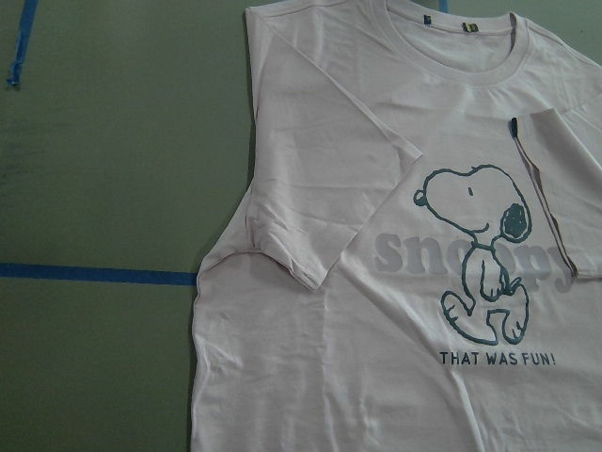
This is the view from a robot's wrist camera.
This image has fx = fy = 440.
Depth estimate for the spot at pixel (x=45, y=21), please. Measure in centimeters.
Estimated at 37.2 centimeters.
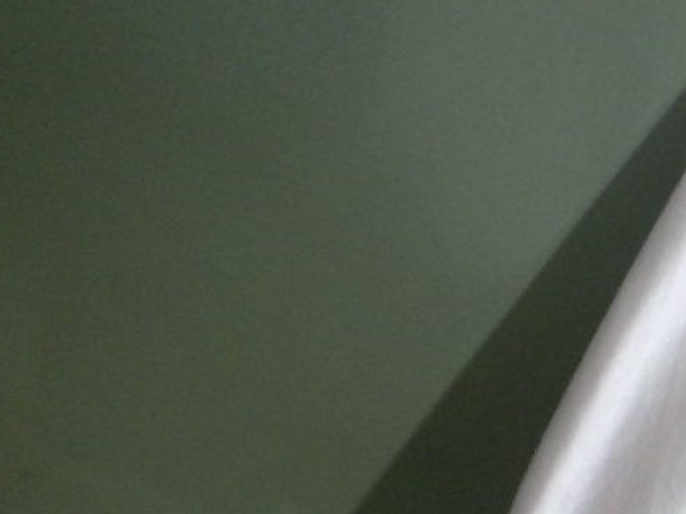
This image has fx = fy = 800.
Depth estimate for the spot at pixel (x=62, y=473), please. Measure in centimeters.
Estimated at 20.0 centimeters.
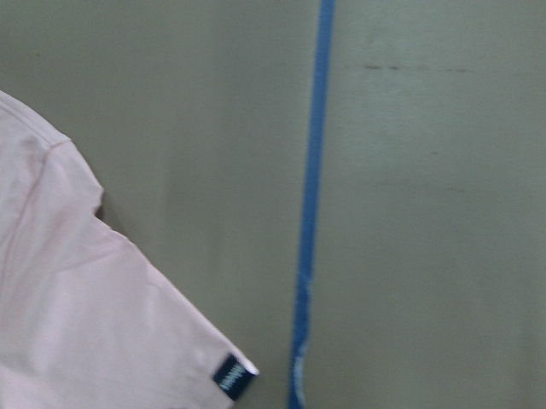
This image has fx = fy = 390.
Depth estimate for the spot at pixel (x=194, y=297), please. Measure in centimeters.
Estimated at 25.6 centimeters.
